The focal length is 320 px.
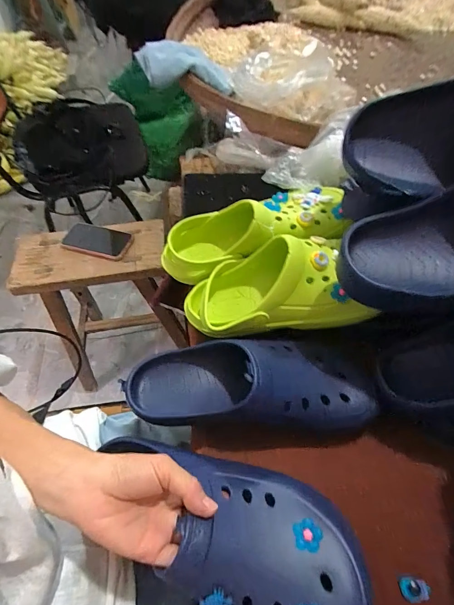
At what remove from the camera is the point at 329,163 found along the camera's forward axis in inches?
18.51

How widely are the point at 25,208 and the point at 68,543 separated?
73.73 inches

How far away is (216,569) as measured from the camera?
0.26 m

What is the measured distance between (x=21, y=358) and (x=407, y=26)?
1656 mm

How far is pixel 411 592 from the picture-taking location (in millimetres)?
306

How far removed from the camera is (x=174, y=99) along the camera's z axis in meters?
1.64

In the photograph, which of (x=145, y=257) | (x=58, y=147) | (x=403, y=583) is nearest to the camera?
(x=403, y=583)

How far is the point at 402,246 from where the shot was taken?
1.031 feet

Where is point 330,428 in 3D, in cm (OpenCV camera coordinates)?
(11.5, 14.1, 35.9)

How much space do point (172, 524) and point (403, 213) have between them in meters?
0.35

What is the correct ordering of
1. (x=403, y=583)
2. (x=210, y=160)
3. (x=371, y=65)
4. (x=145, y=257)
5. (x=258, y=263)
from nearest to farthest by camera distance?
(x=403, y=583) < (x=258, y=263) < (x=210, y=160) < (x=145, y=257) < (x=371, y=65)

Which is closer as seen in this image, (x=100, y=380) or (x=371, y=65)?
(x=371, y=65)

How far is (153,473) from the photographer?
0.26m

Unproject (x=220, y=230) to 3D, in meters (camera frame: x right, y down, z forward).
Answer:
(-0.010, -0.113, 0.507)

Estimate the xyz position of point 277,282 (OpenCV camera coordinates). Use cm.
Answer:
(6.2, -2.4, 39.2)

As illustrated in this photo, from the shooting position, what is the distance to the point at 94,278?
73.0cm

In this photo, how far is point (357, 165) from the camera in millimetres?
360

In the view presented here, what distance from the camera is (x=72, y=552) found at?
12.83 inches

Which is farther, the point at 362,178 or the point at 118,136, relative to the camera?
the point at 118,136

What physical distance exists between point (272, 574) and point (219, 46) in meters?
1.25

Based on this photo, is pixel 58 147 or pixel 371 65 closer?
pixel 371 65

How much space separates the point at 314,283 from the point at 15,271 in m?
0.68

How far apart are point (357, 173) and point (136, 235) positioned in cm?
56.2
